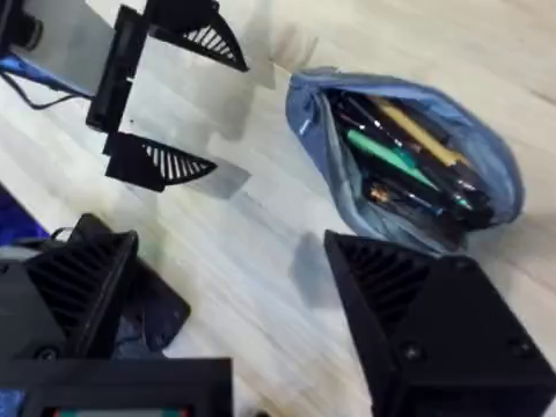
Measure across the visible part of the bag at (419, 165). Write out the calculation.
Physical span ≈ 19.6 cm
Opposite edges: (297, 135), (524, 192)
Apparent span = √((524 - 297)² + (192 - 135)²) = 234 px
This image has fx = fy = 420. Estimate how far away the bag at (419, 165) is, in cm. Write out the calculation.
Depth = focal length × physical span / apparent span = 420 × 19.6 / 234 = 35.2 cm
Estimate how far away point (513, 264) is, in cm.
37.3
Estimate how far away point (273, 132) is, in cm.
47.2
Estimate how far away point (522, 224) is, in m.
0.371
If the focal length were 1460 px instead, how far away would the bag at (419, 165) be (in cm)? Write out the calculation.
Depth = focal length × physical span / apparent span = 1460 × 19.6 / 234 = 122.3 cm
